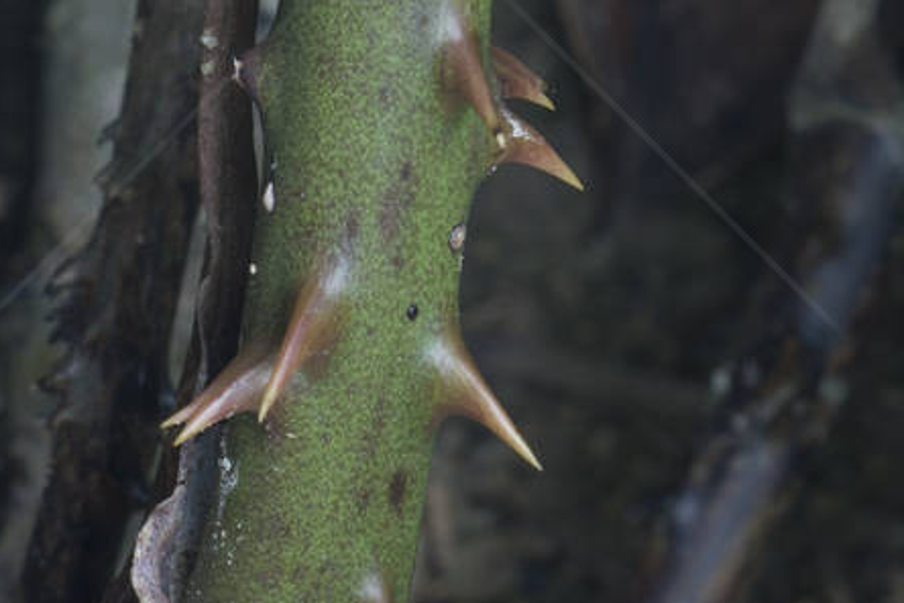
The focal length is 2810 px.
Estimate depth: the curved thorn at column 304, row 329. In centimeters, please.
17.7

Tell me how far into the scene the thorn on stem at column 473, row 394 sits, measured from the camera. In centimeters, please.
18.4

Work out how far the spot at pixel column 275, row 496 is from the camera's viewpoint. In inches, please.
7.2

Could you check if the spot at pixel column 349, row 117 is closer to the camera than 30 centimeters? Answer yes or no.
yes

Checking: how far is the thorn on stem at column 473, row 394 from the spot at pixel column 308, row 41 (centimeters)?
2.6

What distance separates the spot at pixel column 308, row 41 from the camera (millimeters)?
179

